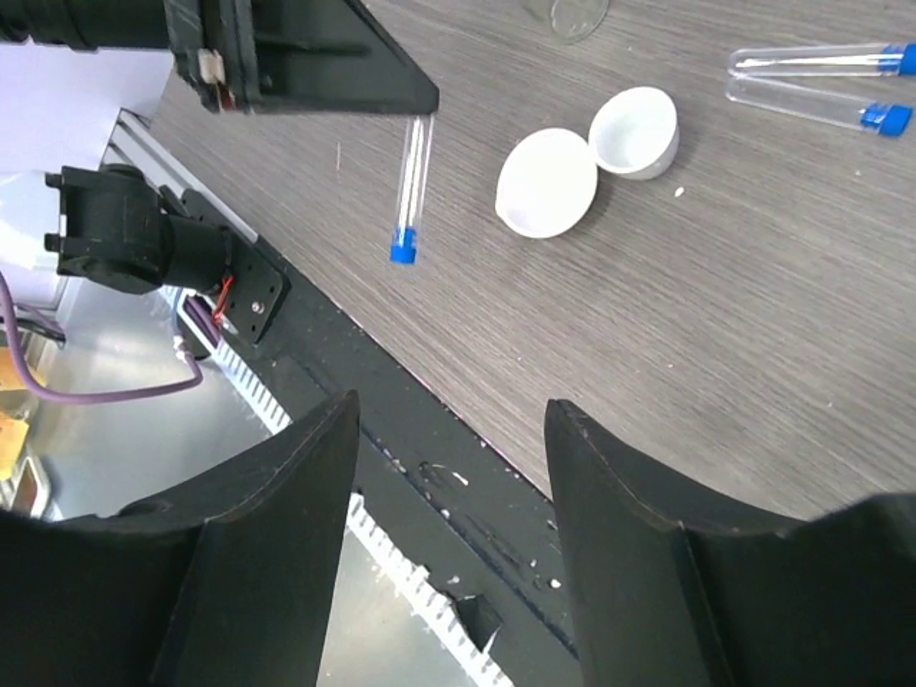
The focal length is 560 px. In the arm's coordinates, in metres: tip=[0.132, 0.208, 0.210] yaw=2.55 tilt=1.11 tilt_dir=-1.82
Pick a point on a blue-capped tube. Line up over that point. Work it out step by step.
Blue-capped tube: at (869, 57)
Going straight down, the gripper lands at: (653, 414)
Gap right in the image ~ 0.110 m
Gap up in the image ~ 0.168 m
Image right, in the arm's axes = (cos(yaw), sin(yaw)) = (cos(2.55), sin(2.55)) = (-0.830, 0.558)
Image up, in the arm's axes = (-sin(yaw), cos(yaw)) = (-0.558, -0.830)
Move = gap right * image right + gap up * image up = 0.110 * (-0.830, 0.558) + 0.168 * (-0.558, -0.830) = (-0.185, -0.078) m
New position = tip + move = (0.132, 0.208) + (-0.185, -0.078) = (-0.053, 0.130) m
Distance to move = sqrt((-0.185)**2 + (-0.078)**2) = 0.201 m
Lined up already (within 0.02 m)? 0.201 >= 0.02, so no
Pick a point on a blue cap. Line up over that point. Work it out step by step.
Blue cap: at (405, 242)
Going straight down, the gripper lands at: (653, 414)
Gap right in the image ~ -0.082 m
Gap up in the image ~ 0.080 m
Image right, in the arm's axes = (cos(yaw), sin(yaw)) = (cos(2.55), sin(2.55)) = (-0.830, 0.558)
Image up, in the arm's axes = (-sin(yaw), cos(yaw)) = (-0.558, -0.830)
Move = gap right * image right + gap up * image up = -0.082 * (-0.830, 0.558) + 0.080 * (-0.558, -0.830) = (0.023, -0.112) m
New position = tip + move = (0.132, 0.208) + (0.023, -0.112) = (0.155, 0.096) m
Distance to move = sqrt(0.023**2 + (-0.112)**2) = 0.114 m
Lined up already (within 0.02 m)? 0.114 >= 0.02, so no
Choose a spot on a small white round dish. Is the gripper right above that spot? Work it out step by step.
Small white round dish: at (548, 178)
Going straight down, the gripper lands at: (653, 414)
Gap right in the image ~ -0.052 m
Gap up in the image ~ 0.142 m
Image right, in the arm's axes = (cos(yaw), sin(yaw)) = (cos(2.55), sin(2.55)) = (-0.830, 0.558)
Image up, in the arm's axes = (-sin(yaw), cos(yaw)) = (-0.558, -0.830)
Move = gap right * image right + gap up * image up = -0.052 * (-0.830, 0.558) + 0.142 * (-0.558, -0.830) = (-0.036, -0.147) m
New position = tip + move = (0.132, 0.208) + (-0.036, -0.147) = (0.096, 0.061) m
Distance to move = sqrt((-0.036)**2 + (-0.147)**2) = 0.151 m
Lined up (within 0.02 m)? 0.151 >= 0.02, so no
